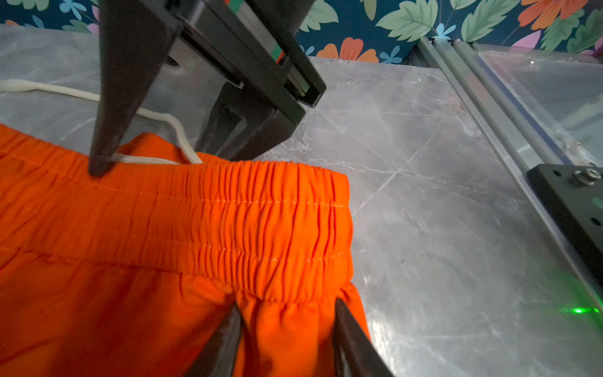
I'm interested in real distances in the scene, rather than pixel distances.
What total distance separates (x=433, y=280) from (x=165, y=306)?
14.9 centimetres

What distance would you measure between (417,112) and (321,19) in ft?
0.598

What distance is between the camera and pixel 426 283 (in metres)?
0.128

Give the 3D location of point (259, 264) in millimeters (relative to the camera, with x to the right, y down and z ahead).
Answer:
(-12, 29, 88)

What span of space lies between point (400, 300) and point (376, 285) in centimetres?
1.5

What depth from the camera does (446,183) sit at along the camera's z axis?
0.556 feet

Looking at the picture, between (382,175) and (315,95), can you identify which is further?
(382,175)

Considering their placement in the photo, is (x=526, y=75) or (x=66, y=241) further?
(x=526, y=75)

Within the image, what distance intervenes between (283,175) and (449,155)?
0.174 meters

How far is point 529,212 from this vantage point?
0.162 meters

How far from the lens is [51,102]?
0.568ft

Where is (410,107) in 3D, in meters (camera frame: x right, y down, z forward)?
(0.126, -0.080, 0.216)

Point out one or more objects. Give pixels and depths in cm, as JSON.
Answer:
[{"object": "gathered waistband", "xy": [261, 221], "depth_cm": 9.0}, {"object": "white drawstring", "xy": [65, 90], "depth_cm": 18.2}]

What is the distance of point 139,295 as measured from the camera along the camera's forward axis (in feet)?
0.340

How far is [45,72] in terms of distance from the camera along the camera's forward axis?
0.192m

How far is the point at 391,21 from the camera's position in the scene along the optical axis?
288 millimetres

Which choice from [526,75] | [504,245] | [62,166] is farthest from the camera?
[526,75]

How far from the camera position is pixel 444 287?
0.127 metres
